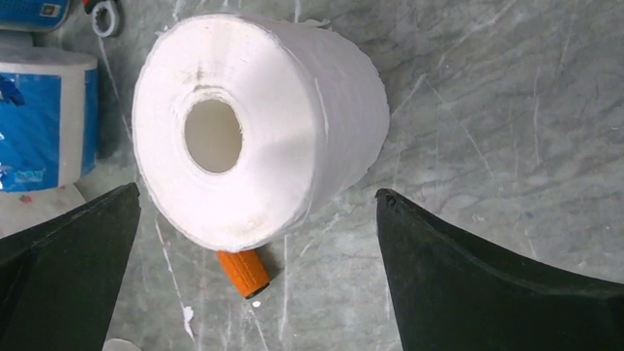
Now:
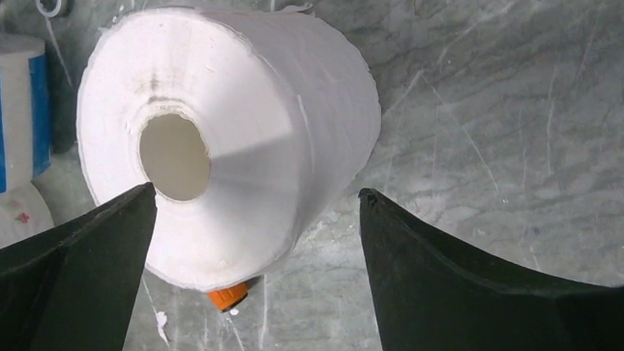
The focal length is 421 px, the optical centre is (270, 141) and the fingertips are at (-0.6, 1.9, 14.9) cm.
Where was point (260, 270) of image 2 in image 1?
[283, 228]
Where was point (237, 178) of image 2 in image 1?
[265, 151]
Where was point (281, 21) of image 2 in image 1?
[303, 30]
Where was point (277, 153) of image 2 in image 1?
[298, 129]
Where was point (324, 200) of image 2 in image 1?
[337, 178]
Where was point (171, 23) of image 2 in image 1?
[215, 26]
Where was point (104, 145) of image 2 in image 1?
[155, 128]
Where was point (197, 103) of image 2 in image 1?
[234, 89]
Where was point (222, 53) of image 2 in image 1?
[255, 47]
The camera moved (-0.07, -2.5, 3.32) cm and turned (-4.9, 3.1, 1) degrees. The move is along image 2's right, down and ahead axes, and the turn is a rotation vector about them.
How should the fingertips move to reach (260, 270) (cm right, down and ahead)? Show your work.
In image 1: (283, 228)
Lens distortion: small
Corrected for the turn = (283, 228) rotated by (4.9, -3.1, -1) degrees = (261, 191)
Shift in y = 191 - 270 = -79 px
Pixels from centre = 191 - 141 = 50 px
Depth = (focal length * move down - pixels from centre * move ahead) / shift = (421 * (-2.5) - 50 * 3.32) / (-79) = (-1052.5 - 166) / (-79) = -1218.5 / (-79) = 15.4 cm
Right of the camera = (x - centre x) * depth / focal length = (260 - 270) * 15.4 / 421 = -0.4 cm
Down from the camera = (y - centre y) * depth / focal length = (270 - 141) * 15.4 / 421 = 4.7 cm
From the fingertips = (right, down, depth) - fingertips = (-0.4, 4.7, 15.4) - (-0.6, 1.9, 14.9) = (0.2, 2.8, 0.5) cm
Would closing now pinch that exact spot? no
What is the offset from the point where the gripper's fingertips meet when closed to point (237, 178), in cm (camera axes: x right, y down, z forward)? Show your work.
In image 1: (265, 151)
Lens distortion: small
Corrected for the turn = (265, 151) rotated by (4.9, -3.1, -1) degrees = (242, 115)
Shift in y = 115 - 178 = -63 px
Pixels from centre = 115 - 141 = -26 px
Depth = (focal length * move down - pixels from centre * move ahead) / shift = (421 * (-2.5) - (-26) * 3.32) / (-63) = (-1052.5 - (-86.32)) / (-63) = -966.18 / (-63) = 15.3 cm
Right of the camera = (x - centre x) * depth / focal length = (237 - 270) * 15.3 / 421 = -1.2 cm
Down from the camera = (y - centre y) * depth / focal length = (178 - 141) * 15.3 / 421 = 1.3 cm
From the fingertips = (right, down, depth) - fingertips = (-1.2, 1.3, 15.3) - (-0.6, 1.9, 14.9) = (-0.6, -0.6, 0.4) cm
Would closing now pinch that exact spot? maybe
